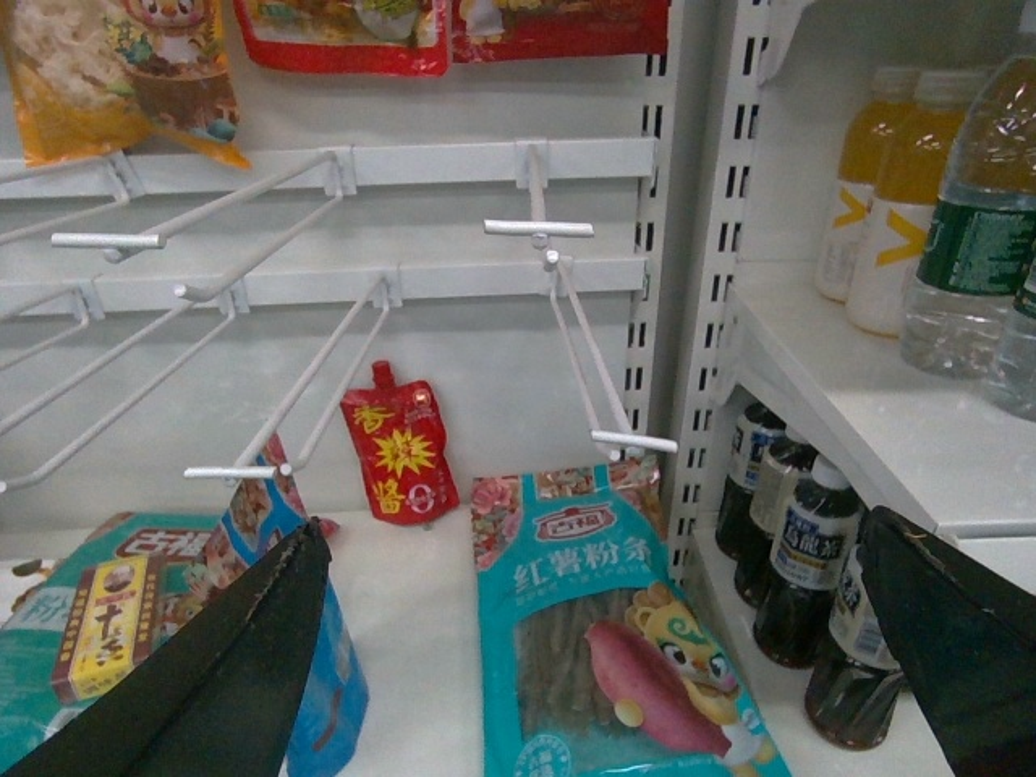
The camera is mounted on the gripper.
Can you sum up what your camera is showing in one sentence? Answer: My gripper is in front of a white store shelf holding packaged foods, with bottled drinks on shelves to the right.
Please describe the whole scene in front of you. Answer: I see a white retail display with mostly empty metal hooks, a few colourful packets hanging at the top, and more packets and a red spouted pouch on the shelf below. To the right, shelves hold dark bottled drinks, yellow-and-white bottles and clear bottles with green labels. Two dark gripper fingers reach in from the bottom corners.
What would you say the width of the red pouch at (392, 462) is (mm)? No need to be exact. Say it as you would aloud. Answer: Ninety-two millimetres.
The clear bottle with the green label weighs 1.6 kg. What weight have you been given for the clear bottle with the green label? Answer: 1.6 kg
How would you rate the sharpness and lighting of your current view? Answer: Fairly sharp and evenly lit, slightly grainy
